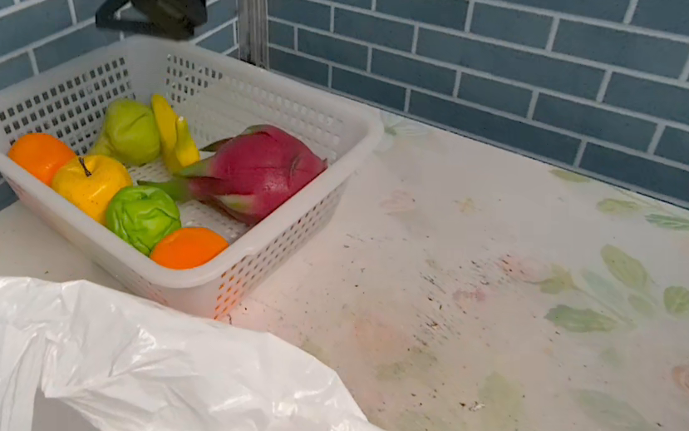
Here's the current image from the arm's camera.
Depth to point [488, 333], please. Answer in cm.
about 49 cm

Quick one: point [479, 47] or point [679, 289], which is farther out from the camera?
point [479, 47]

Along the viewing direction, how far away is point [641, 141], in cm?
about 69 cm

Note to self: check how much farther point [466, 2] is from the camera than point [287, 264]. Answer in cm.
about 17 cm

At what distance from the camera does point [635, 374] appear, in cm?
about 47 cm

